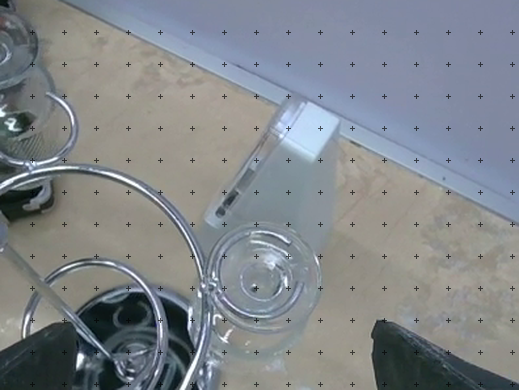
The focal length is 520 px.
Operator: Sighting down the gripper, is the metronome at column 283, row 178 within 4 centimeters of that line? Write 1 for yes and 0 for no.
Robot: 0
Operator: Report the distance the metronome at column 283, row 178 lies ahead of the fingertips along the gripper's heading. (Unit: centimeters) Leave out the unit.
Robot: 18.0
